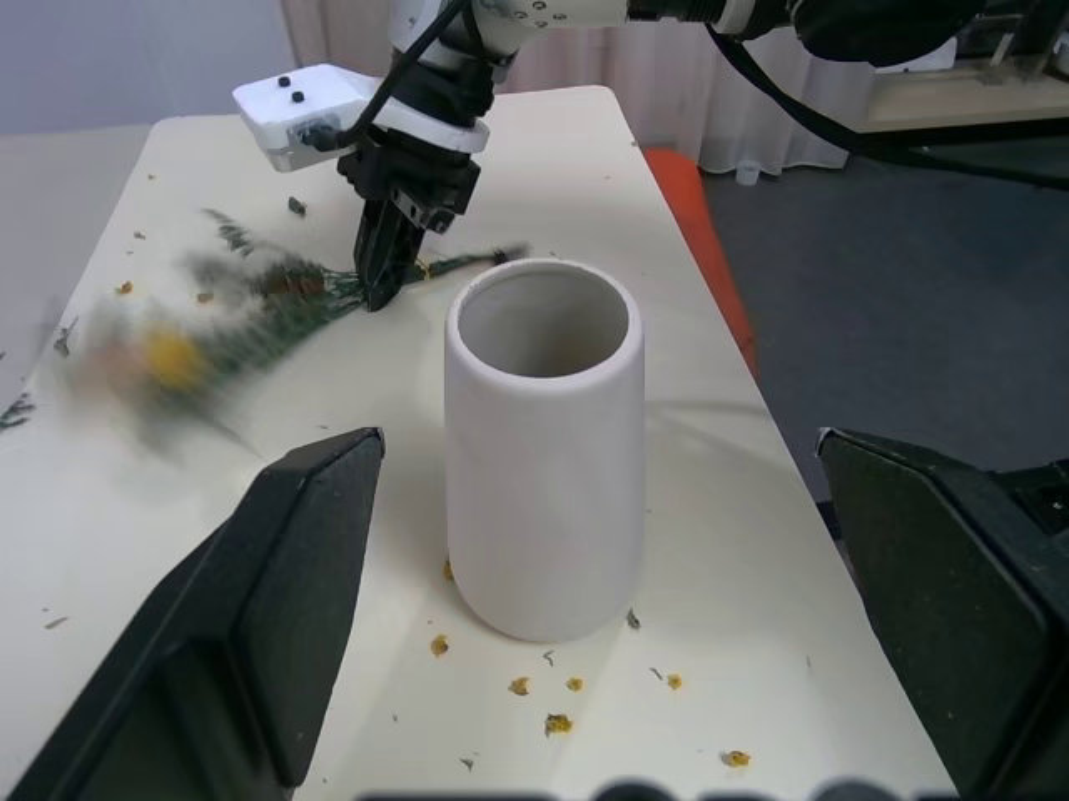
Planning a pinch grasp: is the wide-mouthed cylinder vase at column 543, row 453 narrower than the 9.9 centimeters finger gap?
yes
